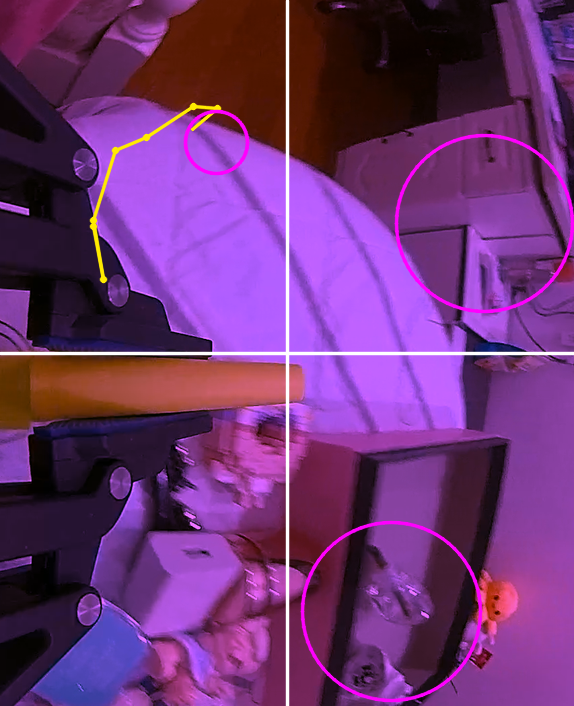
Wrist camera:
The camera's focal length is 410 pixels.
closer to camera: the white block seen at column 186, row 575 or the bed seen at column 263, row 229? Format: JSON {"value": "white block"}
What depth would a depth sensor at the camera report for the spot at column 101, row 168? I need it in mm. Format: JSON {"value_mm": 147}
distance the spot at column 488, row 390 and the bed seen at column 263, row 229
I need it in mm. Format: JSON {"value_mm": 1333}
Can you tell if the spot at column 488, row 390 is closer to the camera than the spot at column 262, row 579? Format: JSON {"value": false}
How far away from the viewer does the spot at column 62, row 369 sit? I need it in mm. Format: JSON {"value_mm": 79}
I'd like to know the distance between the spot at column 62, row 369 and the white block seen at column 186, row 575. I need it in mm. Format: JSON {"value_mm": 105}
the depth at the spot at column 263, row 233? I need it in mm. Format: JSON {"value_mm": 205}
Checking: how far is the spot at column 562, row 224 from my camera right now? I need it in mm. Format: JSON {"value_mm": 918}
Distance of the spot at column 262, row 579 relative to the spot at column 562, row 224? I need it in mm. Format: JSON {"value_mm": 1168}
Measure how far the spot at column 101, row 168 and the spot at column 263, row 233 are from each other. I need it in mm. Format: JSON {"value_mm": 88}
